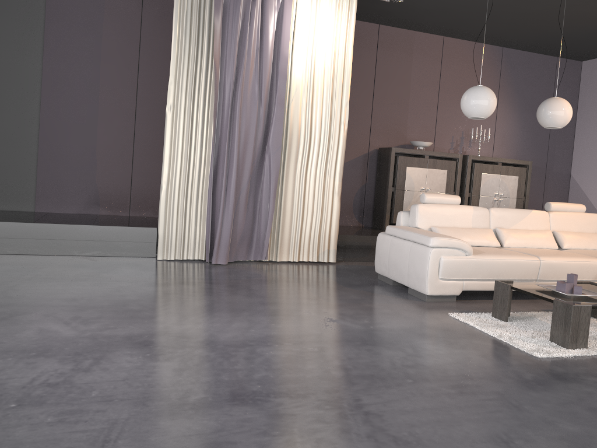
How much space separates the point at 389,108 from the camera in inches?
275

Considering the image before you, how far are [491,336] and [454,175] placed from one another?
12.6ft

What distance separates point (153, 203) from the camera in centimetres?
611

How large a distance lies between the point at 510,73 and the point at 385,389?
6.45 metres

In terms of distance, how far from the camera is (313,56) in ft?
17.6

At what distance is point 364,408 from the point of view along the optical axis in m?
2.14

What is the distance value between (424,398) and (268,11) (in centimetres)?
396

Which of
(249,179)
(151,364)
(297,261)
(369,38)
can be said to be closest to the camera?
(151,364)

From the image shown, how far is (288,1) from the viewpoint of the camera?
5.11m

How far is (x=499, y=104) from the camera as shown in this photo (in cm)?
753

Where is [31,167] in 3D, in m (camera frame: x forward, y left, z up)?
(5.70, 2.94, 0.35)

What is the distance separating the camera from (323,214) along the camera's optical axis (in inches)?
219

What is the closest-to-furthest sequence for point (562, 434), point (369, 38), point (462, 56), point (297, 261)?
point (562, 434) → point (297, 261) → point (369, 38) → point (462, 56)

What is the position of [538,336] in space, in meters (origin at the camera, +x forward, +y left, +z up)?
(3.34, -1.56, -0.90)

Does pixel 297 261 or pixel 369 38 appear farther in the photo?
pixel 369 38

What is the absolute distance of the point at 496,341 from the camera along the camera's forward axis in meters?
3.22

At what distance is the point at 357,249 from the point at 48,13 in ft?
14.0

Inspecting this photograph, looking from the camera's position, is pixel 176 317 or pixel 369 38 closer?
pixel 176 317

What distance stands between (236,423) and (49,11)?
5298mm

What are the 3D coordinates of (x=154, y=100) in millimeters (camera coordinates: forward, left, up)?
(6029, 1685, 1142)

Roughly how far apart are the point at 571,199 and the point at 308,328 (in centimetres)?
640

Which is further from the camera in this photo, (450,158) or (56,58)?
(450,158)

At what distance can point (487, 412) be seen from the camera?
219 centimetres
